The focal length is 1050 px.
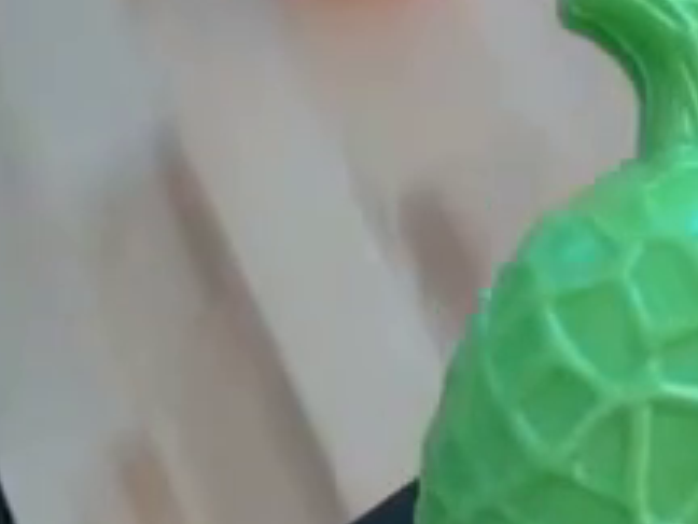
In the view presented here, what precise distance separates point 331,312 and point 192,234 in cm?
4.9

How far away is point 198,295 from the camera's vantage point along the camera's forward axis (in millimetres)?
295

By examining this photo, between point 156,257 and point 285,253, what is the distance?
0.136 feet

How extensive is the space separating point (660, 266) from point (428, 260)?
0.194 meters

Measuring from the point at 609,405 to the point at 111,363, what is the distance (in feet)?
0.842

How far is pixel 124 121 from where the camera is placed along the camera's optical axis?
1.043 ft

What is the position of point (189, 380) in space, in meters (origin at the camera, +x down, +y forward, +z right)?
(0.031, 0.292, -0.040)

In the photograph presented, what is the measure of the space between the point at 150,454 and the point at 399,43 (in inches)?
4.95

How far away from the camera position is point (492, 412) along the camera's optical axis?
0.069 metres

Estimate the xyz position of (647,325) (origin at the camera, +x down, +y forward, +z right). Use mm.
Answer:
(4, 63, 18)

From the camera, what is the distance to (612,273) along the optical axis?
0.219ft

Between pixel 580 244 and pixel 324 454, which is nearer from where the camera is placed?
pixel 580 244

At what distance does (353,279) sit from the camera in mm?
270

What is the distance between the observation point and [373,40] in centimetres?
27.8

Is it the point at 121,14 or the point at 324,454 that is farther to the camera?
the point at 121,14

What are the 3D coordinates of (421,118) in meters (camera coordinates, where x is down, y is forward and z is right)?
(-0.036, 0.267, 0.019)

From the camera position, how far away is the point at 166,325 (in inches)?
11.76

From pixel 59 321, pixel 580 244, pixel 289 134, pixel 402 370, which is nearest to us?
pixel 580 244

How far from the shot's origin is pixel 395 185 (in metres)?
0.267

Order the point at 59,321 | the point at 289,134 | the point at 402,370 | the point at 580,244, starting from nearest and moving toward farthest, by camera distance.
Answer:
the point at 580,244, the point at 402,370, the point at 289,134, the point at 59,321

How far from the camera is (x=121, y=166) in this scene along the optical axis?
316 mm

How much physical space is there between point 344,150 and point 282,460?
8.0 centimetres

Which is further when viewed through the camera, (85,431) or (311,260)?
(85,431)
